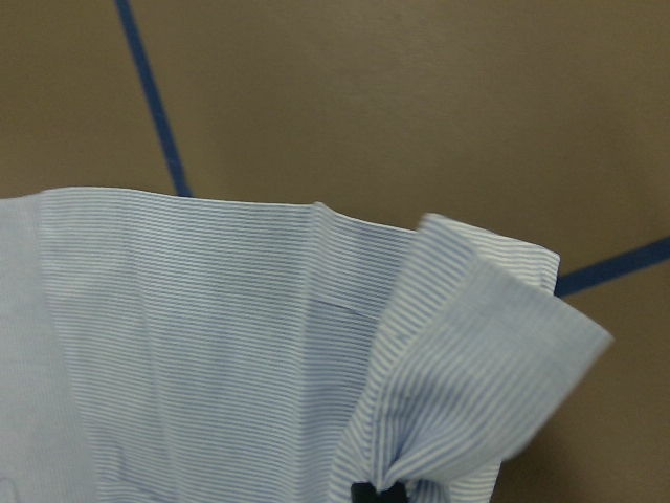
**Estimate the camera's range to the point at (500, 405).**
16.1 centimeters.

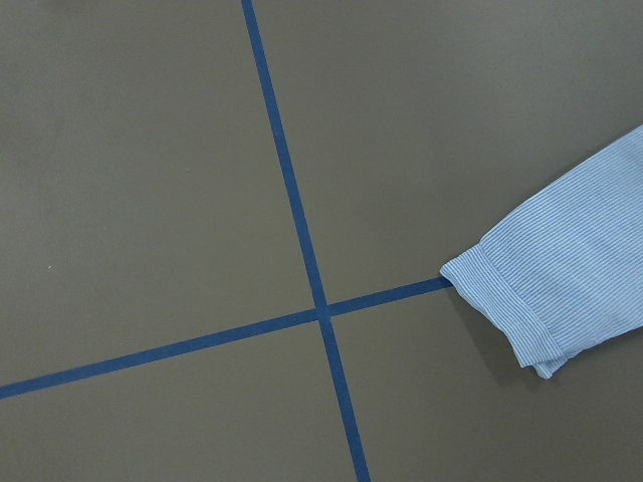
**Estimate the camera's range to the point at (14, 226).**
41.2 centimeters.

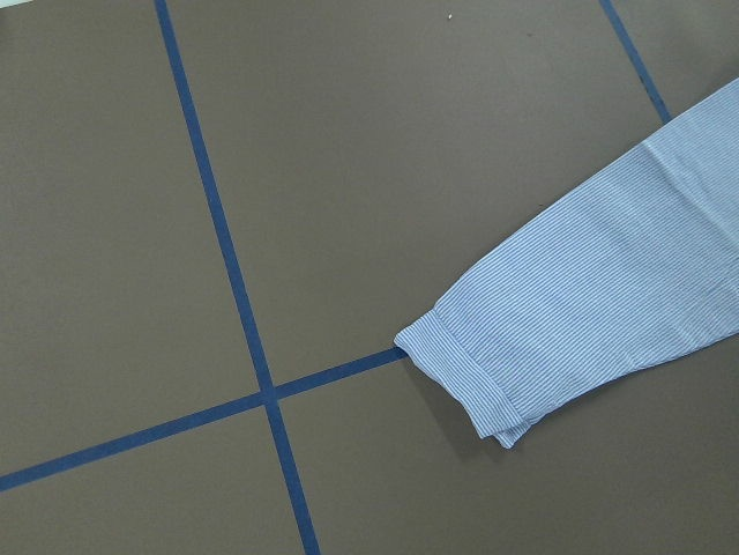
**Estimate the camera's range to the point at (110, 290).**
41.6 centimeters.

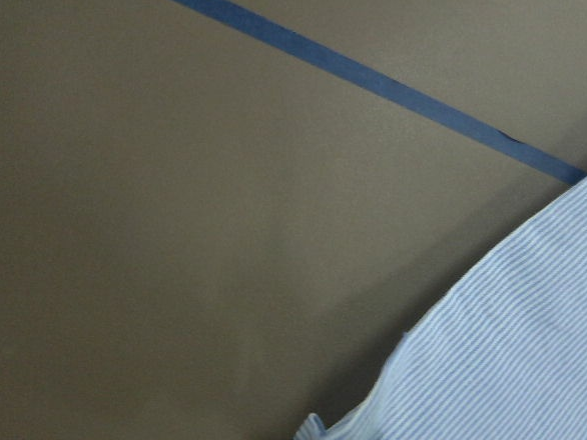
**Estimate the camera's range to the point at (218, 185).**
17.0 centimeters.

